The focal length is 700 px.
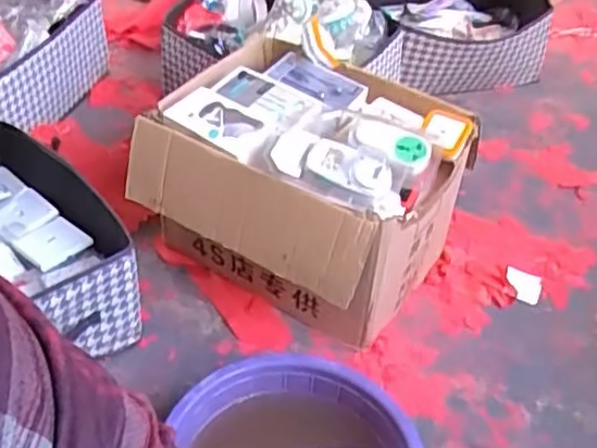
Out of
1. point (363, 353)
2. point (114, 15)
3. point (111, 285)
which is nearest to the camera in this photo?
point (111, 285)

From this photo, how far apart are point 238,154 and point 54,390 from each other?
0.664 metres

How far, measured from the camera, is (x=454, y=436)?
3.011 ft

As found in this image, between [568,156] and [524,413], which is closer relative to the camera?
[524,413]

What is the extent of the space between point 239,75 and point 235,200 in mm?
222

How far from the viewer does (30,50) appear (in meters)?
1.377

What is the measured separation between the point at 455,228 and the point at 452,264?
8.1cm

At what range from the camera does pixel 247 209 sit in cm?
90.2

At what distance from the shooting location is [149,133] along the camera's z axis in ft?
3.187

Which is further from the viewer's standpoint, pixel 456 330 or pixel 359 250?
pixel 456 330

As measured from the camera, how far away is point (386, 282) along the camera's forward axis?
0.948 metres

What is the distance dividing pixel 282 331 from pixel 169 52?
0.716m

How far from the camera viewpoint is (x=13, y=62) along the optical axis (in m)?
1.344

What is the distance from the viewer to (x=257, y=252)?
3.008 feet

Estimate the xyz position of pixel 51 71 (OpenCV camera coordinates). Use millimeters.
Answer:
(-510, -316, 1432)

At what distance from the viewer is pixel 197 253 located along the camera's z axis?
113.2 cm

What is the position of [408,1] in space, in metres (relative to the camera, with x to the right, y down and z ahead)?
(0.264, -0.536, 1.707)

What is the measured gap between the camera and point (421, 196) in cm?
91.9

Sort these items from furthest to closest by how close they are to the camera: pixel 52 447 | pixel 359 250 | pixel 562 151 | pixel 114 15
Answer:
pixel 114 15
pixel 562 151
pixel 359 250
pixel 52 447

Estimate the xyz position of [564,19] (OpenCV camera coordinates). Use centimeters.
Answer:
(70.6, -54.4, 189.7)

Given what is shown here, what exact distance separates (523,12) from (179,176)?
3.531 ft

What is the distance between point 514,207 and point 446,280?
0.829ft

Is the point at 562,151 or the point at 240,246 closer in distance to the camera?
the point at 240,246
